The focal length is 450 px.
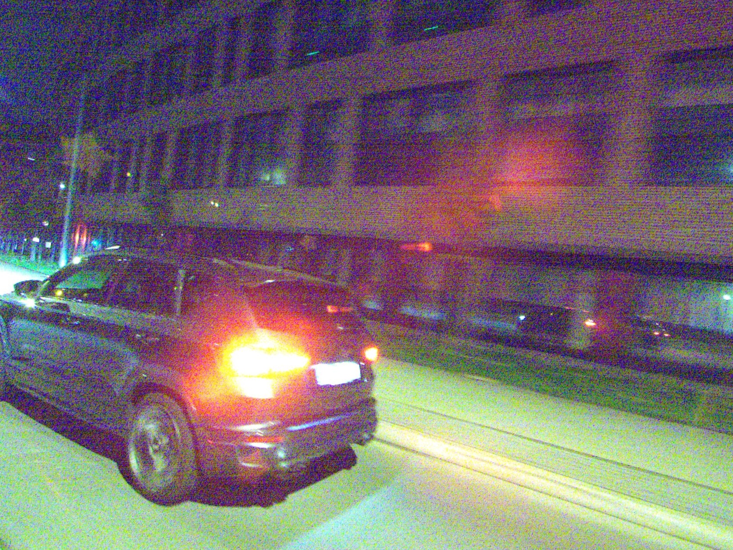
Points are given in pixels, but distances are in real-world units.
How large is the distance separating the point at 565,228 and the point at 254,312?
993 centimetres

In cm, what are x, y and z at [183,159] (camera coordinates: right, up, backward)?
(-858, 521, -2125)

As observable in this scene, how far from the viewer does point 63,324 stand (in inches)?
142

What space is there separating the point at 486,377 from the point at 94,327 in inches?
266

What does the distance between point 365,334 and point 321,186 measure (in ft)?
42.8

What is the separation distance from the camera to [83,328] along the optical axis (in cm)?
337

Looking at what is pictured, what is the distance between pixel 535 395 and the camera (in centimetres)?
715

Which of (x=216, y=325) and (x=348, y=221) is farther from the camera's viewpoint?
(x=348, y=221)

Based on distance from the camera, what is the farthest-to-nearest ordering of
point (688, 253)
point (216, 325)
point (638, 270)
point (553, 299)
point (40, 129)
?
point (40, 129), point (553, 299), point (638, 270), point (688, 253), point (216, 325)

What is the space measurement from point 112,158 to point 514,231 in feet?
82.3

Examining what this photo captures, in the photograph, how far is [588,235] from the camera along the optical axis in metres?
10.6

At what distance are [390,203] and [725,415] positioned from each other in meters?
9.28

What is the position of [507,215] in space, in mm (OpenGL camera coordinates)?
(3635, 1462, -11706)

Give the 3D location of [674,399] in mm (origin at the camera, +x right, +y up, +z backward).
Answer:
(5414, -2110, -7932)

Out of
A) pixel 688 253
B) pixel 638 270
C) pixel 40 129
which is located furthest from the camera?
pixel 40 129

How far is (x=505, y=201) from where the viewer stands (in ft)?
38.6

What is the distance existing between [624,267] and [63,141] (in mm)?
40952

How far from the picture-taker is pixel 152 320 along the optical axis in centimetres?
313

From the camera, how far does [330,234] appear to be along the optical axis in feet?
54.8

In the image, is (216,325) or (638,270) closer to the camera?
(216,325)

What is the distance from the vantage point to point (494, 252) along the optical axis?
44.8 ft

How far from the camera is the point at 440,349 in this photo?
1039 cm

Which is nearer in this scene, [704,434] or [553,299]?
[704,434]
